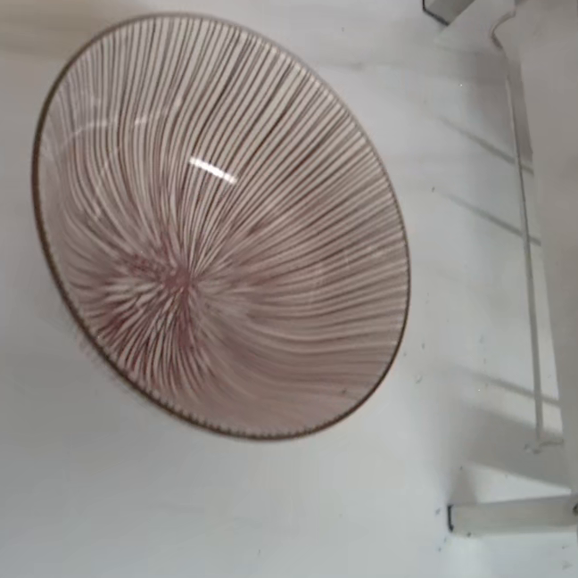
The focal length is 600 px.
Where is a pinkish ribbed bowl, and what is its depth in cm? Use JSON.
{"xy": [221, 230], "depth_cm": 21.0}
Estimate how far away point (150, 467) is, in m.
0.194
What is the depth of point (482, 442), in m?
0.269
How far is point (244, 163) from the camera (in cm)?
20.6
